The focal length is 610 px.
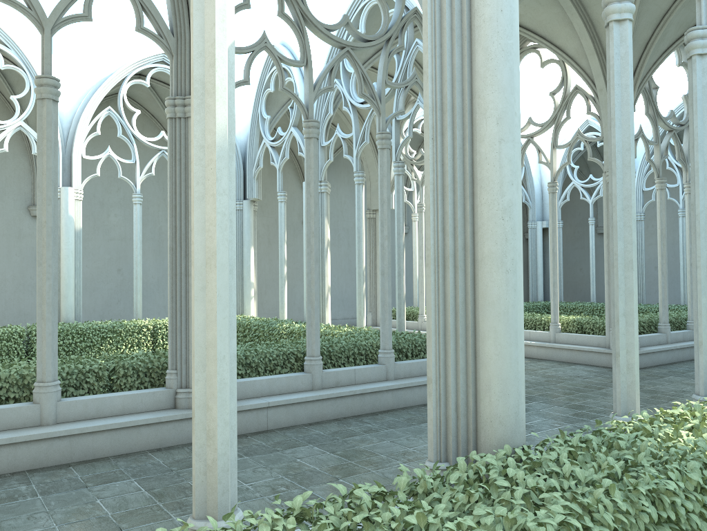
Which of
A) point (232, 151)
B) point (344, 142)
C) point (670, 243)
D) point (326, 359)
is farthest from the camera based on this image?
point (670, 243)

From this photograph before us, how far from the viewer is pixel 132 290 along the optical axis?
19.4m

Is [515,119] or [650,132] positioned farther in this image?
[650,132]

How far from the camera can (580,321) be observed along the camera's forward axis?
46.3 feet

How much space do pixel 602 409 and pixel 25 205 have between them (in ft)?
53.5

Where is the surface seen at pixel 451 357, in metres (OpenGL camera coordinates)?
(0.56, -0.53, -3.52)

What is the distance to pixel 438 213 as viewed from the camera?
11.7 ft

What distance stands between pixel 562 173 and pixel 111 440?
21123 millimetres

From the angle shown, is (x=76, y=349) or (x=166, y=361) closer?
(x=166, y=361)

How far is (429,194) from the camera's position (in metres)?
3.56

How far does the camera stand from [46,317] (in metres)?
6.48

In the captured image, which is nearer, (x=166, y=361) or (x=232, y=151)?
(x=232, y=151)

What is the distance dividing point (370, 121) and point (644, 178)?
43.4 feet

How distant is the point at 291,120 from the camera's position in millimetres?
14784

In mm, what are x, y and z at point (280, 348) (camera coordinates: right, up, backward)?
(-1024, -1170, -8611)

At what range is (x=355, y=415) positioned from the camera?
8.35 meters

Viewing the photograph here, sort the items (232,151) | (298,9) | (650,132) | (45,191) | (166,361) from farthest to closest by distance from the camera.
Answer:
(650,132), (298,9), (166,361), (45,191), (232,151)

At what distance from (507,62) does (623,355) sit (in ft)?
8.08

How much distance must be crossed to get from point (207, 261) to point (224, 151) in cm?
50

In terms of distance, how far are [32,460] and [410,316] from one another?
13737 mm

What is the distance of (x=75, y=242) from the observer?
47.5 ft

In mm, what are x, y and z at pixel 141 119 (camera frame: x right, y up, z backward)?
(-6816, 4688, -19658)

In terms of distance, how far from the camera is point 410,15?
967cm
